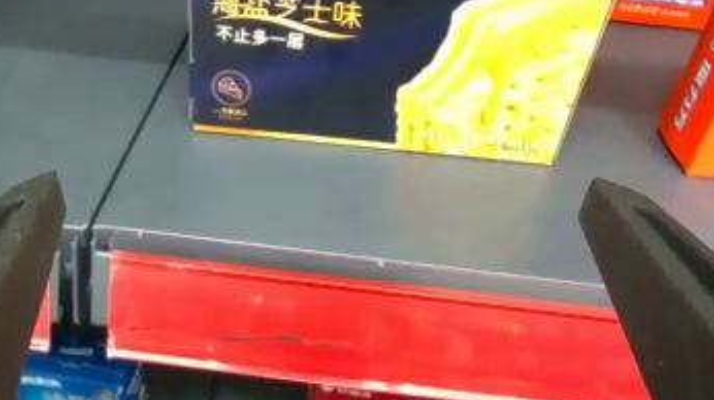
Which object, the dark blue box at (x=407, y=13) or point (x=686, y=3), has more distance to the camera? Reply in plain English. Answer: Farther: point (x=686, y=3)
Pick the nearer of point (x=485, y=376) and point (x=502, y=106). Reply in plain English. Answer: That would be point (x=485, y=376).
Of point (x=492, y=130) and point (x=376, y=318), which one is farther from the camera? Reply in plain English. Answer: That would be point (x=492, y=130).
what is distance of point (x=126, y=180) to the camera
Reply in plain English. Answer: 11.0 in from the camera.
